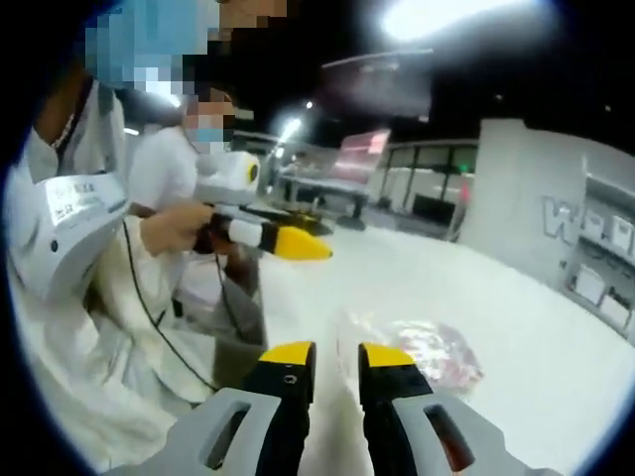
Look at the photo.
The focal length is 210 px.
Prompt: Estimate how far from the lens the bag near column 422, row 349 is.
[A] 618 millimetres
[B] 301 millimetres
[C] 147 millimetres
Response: C

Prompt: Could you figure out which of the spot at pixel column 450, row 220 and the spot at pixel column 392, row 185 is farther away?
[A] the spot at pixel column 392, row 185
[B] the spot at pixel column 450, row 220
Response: A

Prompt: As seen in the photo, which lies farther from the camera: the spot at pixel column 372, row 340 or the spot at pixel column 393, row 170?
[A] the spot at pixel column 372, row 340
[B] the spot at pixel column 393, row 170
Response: B

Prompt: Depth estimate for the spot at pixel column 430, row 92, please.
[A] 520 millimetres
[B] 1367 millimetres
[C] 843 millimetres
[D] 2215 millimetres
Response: A

